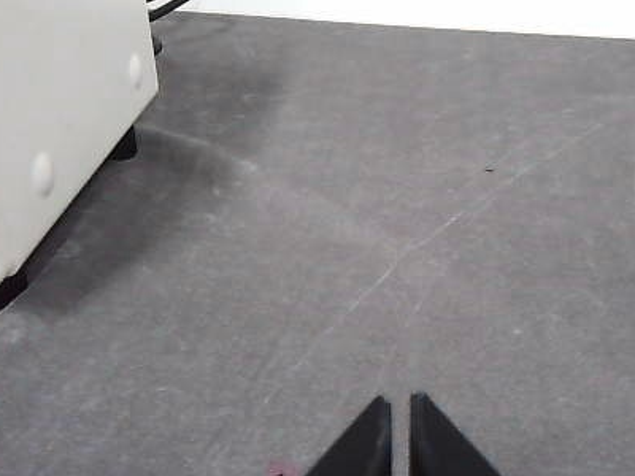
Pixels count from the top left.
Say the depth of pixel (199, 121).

19.5 inches.

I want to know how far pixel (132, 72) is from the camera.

16.1 inches.

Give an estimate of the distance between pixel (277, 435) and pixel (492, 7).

20.6 inches.

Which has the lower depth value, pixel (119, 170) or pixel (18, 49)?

Pixel (18, 49).

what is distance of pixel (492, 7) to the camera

26.1 inches.

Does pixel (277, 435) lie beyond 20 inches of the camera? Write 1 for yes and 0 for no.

0

